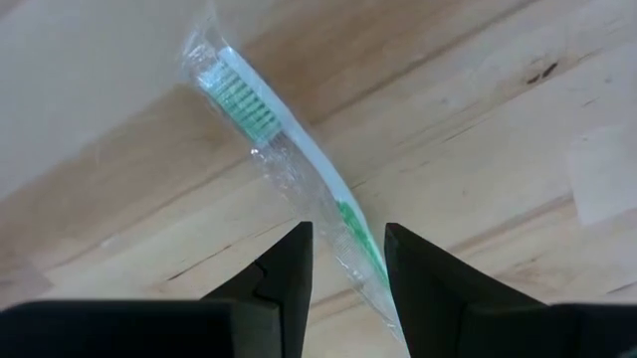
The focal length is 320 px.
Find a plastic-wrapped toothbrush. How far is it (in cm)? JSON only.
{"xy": [297, 167], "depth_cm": 12.3}
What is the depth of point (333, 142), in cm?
11.9
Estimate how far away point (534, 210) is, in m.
0.133
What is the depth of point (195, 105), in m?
0.113
